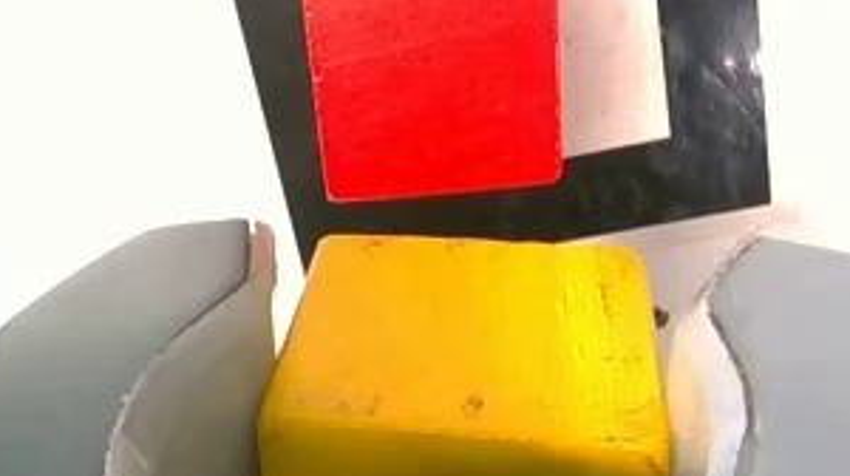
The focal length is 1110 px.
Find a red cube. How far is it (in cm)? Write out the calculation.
Position in the image: (432, 24)
Edge pixels: (310, 73), (555, 47)
Size in pixels = √((555 − 310)² + (73 − 47)²) = 246 px
True size ≈ 4.0 cm
Distance = focal length × true size / size in pixels = 1110 × 4.0 / 246 = 18.0 cm
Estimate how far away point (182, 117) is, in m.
0.231
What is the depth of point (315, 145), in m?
0.231
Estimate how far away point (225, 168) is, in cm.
23.6
